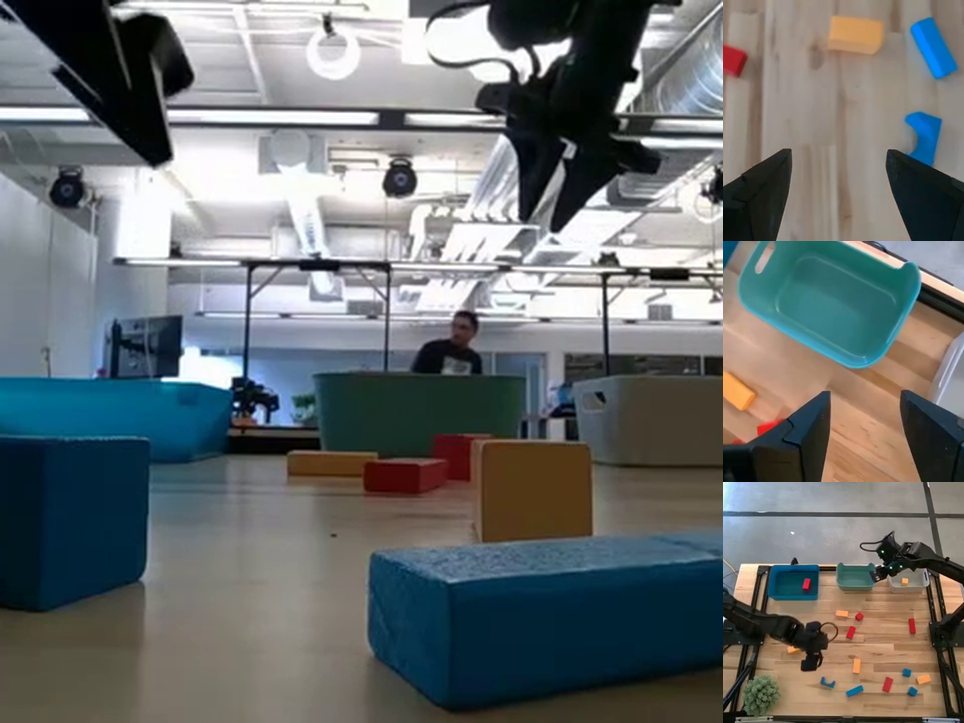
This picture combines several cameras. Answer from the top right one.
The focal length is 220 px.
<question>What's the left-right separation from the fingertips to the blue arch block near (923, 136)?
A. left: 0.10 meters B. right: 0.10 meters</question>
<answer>B. right: 0.10 meters</answer>
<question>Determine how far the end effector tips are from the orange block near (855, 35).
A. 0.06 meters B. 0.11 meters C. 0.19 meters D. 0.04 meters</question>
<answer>C. 0.19 meters</answer>
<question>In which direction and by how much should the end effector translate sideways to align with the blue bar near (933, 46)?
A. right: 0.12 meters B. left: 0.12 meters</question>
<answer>A. right: 0.12 meters</answer>
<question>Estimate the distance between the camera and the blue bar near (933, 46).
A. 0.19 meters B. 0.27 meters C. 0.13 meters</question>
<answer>B. 0.27 meters</answer>
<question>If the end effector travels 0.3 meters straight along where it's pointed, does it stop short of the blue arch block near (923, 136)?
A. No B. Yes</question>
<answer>A. No</answer>
